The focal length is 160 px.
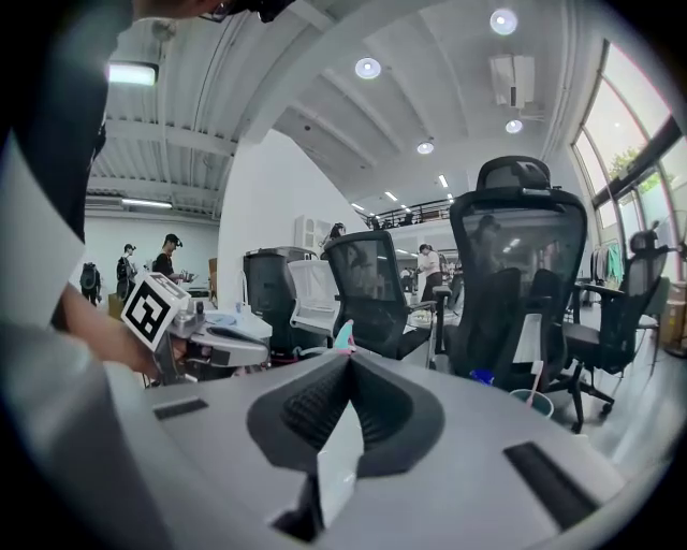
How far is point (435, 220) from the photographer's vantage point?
480.5 centimetres

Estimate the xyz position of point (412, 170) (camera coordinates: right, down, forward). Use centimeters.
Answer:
(219.4, -366.2, 495.7)

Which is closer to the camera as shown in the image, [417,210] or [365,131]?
[365,131]

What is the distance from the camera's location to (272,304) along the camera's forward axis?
1329mm

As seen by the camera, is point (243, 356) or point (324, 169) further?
point (324, 169)

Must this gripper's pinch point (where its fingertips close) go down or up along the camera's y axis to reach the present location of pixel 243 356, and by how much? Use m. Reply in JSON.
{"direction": "down", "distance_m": 0.051}

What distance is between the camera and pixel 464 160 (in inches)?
154.59

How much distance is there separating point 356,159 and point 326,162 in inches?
42.97

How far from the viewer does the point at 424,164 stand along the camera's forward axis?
15.302 ft

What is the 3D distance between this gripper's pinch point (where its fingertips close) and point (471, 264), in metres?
0.53

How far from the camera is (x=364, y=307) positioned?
890mm

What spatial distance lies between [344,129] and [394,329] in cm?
552.6

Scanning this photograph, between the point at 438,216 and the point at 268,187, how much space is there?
512.5 cm

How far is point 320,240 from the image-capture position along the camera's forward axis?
302.7cm

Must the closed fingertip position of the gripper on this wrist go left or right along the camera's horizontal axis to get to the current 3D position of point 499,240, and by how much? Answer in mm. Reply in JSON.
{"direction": "right", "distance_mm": 470}

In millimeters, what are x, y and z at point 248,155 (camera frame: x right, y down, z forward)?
(-1148, -1339, 1409)

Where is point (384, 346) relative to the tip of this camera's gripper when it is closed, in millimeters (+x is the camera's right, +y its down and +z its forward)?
(167, 284, 604)

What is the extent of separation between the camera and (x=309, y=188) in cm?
298.3

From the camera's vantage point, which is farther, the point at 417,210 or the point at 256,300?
the point at 417,210

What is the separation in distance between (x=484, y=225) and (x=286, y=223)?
2790 mm

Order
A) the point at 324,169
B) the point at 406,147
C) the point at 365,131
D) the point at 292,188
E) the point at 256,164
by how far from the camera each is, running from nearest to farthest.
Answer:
the point at 256,164, the point at 292,188, the point at 365,131, the point at 406,147, the point at 324,169

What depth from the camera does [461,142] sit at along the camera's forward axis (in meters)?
3.70

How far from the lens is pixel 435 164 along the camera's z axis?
4501 mm

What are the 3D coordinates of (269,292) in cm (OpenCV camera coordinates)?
(-70.4, 16.4, 132.9)

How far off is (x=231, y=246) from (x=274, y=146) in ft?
7.30

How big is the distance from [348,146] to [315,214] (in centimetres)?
331.5

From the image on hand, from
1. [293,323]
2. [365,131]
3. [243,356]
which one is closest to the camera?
[243,356]
